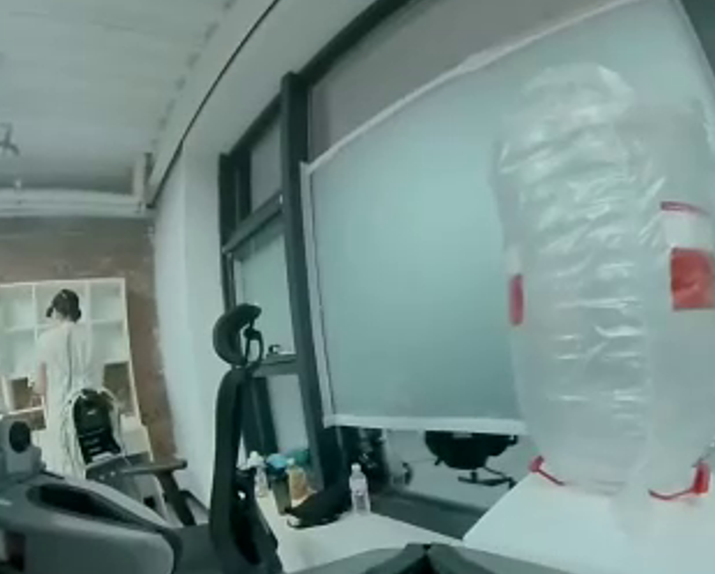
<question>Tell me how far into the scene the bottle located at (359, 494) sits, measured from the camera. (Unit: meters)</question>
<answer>The depth is 1.309 m.</answer>
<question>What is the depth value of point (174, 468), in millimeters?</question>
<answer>The depth is 1163 mm.</answer>
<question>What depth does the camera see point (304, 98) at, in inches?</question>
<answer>I'd say 76.3 in.</answer>
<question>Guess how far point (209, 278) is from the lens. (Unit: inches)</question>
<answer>Depth: 95.7 in.</answer>
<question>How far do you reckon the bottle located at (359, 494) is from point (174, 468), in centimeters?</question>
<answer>roughly 75.3 cm</answer>
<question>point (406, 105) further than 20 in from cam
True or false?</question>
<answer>True.</answer>
